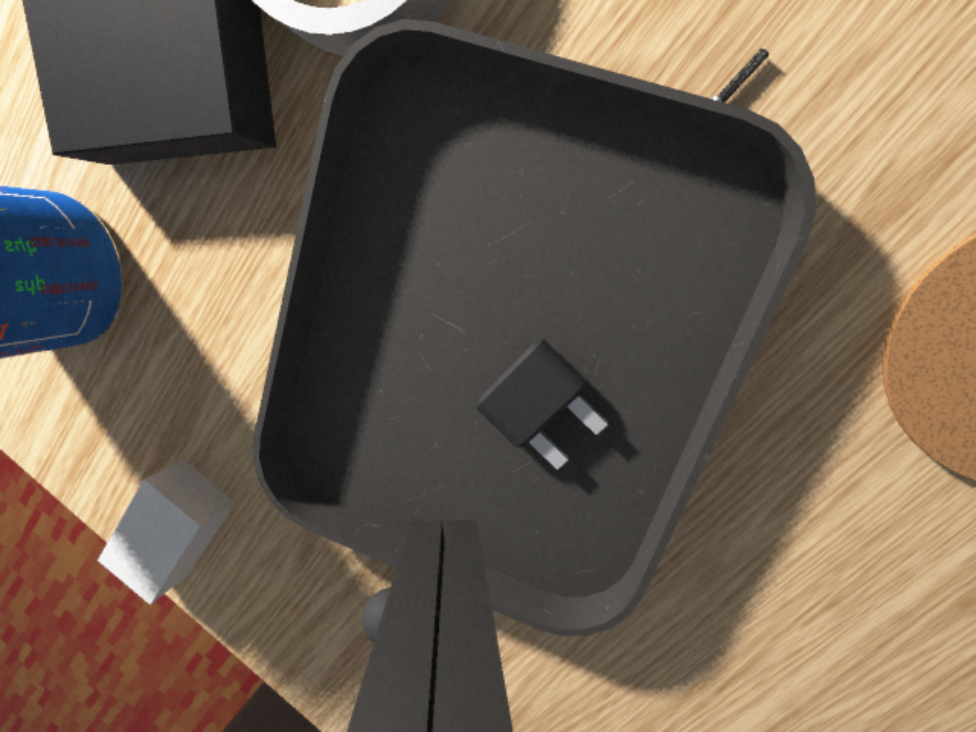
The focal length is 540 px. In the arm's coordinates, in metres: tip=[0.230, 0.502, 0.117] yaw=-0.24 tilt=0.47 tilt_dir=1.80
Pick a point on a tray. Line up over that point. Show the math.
Tray: pixel (494, 258)
Going straight down, the gripper lands at: (512, 420)
Error right in the picture ≈ -0.008 m
Error up in the picture ≈ 0.064 m
Picture right, in the arm's axes = (cos(yaw), sin(yaw)) = (cos(-0.24), sin(-0.24)) = (0.971, -0.238)
Picture up, in the arm's axes = (-sin(yaw), cos(yaw)) = (0.238, 0.971)
Move = error right × picture right + error up × picture up = -0.008 × (0.971, -0.238) + 0.064 × (0.238, 0.971) = (0.007, 0.064) m
Target = tip + move = (0.230, 0.502) + (0.007, 0.064) = (0.237, 0.566) m
Length of the move = √(0.007² + 0.064²) = 0.064 m
Lined up before the move (within 0.02 m)? 0.064 ≥ 0.02, so no
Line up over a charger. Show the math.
Charger: pixel (537, 400)
Going straight down, the gripper lands at: (512, 420)
Error right in the picture ≈ 0.010 m
Error up in the picture ≈ 0.010 m
Picture right, in the arm's axes = (cos(yaw), sin(yaw)) = (cos(-0.24), sin(-0.24)) = (0.971, -0.238)
Picture up, in the arm's axes = (-sin(yaw), cos(yaw)) = (0.238, 0.971)
Move = error right × picture right + error up × picture up = 0.010 × (0.971, -0.238) + 0.010 × (0.238, 0.971) = (0.012, 0.007) m
Target = tip + move = (0.230, 0.502) + (0.012, 0.007) = (0.242, 0.509) m
Length of the move = √(0.012² + 0.007²) = 0.014 m
Lined up before the move (within 0.02 m)? 0.014 < 0.02, so yes
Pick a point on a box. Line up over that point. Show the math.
Box: pixel (151, 78)
Going straight down, the gripper lands at: (512, 420)
Error right in the picture ≈ -0.136 m
Error up in the picture ≈ 0.135 m
Picture right, in the arm's axes = (cos(yaw), sin(yaw)) = (cos(-0.24), sin(-0.24)) = (0.971, -0.238)
Picture up, in the arm's axes = (-sin(yaw), cos(yaw)) = (0.238, 0.971)
Move = error right × picture right + error up × picture up = -0.136 × (0.971, -0.238) + 0.135 × (0.238, 0.971) = (-0.100, 0.163) m
Target = tip + move = (0.230, 0.502) + (-0.100, 0.163) = (0.130, 0.665) m
Length of the move = √((-0.100)² + 0.163²) = 0.191 m
Lined up before the move (within 0.02 m)? 0.191 ≥ 0.02, so no
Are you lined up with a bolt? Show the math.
Bolt: pixel (741, 75)
Going straight down, the gripper lands at: (512, 420)
Error right in the picture ≈ 0.079 m
Error up in the picture ≈ 0.123 m
Picture right, in the arm's axes = (cos(yaw), sin(yaw)) = (cos(-0.24), sin(-0.24)) = (0.971, -0.238)
Picture up, in the arm's axes = (-sin(yaw), cos(yaw)) = (0.238, 0.971)
Move = error right × picture right + error up × picture up = 0.079 × (0.971, -0.238) + 0.123 × (0.238, 0.971) = (0.106, 0.101) m
Target = tip + move = (0.230, 0.502) + (0.106, 0.101) = (0.336, 0.603) m
Length of the move = √(0.106² + 0.101²) = 0.146 m
Lined up (within 0.02 m)? 0.146 ≥ 0.02, so no
